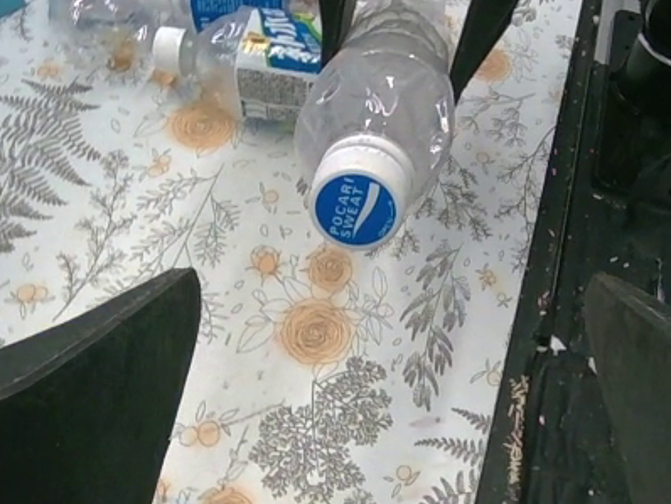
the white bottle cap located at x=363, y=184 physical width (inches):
1.1
